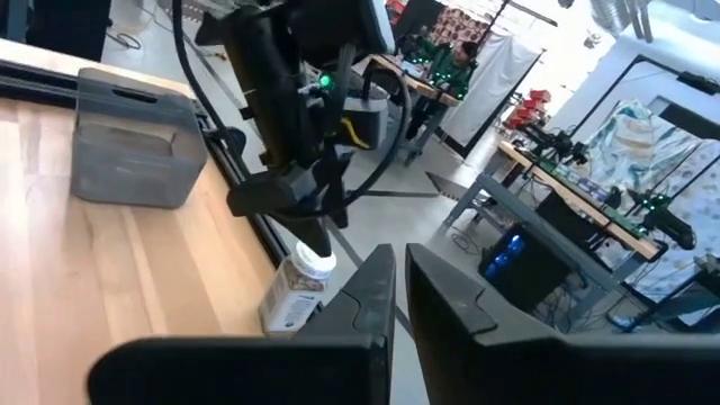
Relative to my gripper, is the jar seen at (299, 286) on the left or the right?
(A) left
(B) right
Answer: A
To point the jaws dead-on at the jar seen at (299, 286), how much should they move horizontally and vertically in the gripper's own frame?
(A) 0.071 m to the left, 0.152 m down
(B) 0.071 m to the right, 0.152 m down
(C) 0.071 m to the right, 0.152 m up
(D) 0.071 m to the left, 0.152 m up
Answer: A
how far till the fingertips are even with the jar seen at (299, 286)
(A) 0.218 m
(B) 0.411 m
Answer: A
